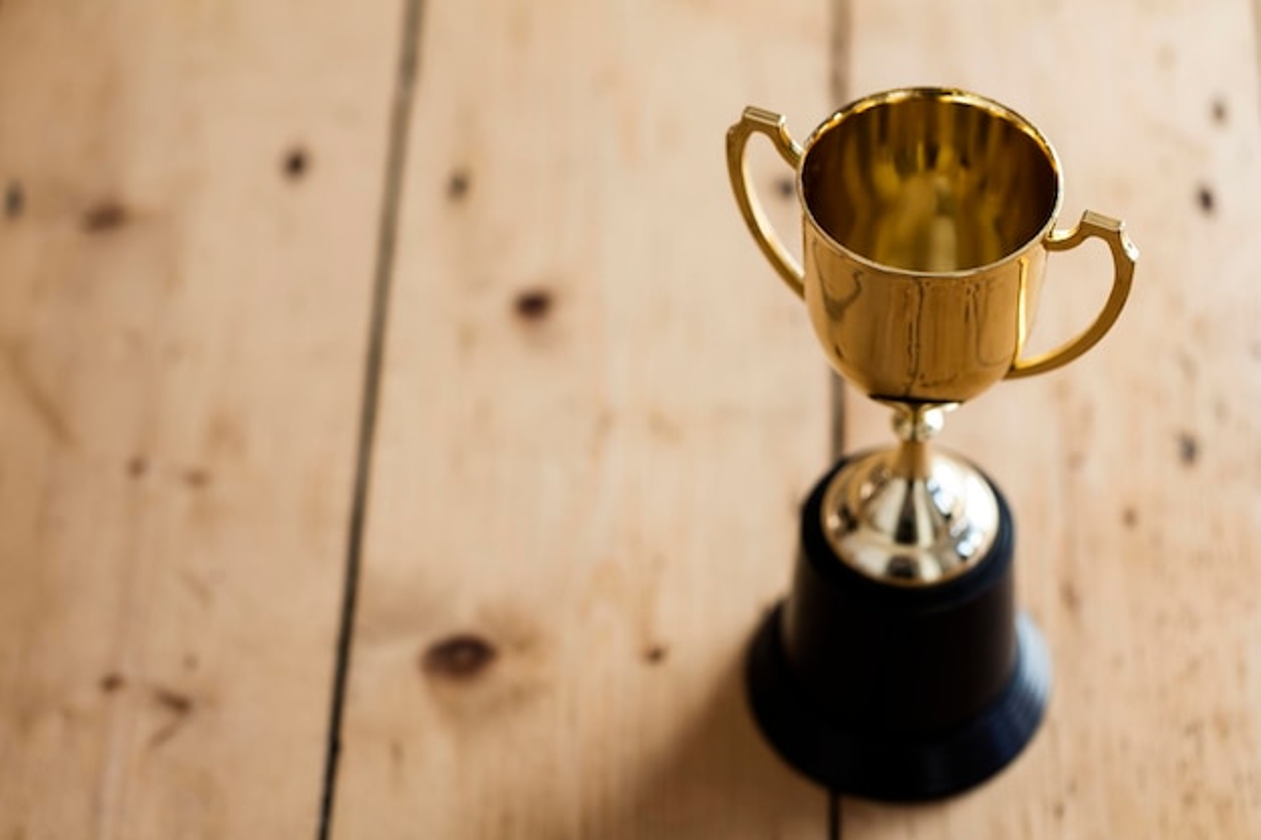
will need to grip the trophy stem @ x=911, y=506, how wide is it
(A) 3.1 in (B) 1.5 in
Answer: B
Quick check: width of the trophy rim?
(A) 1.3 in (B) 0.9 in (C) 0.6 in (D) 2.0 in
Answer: D
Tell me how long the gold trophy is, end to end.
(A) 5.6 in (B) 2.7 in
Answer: A
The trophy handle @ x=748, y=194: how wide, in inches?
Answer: 0.5 in
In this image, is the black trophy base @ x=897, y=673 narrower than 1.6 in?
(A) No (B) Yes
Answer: A
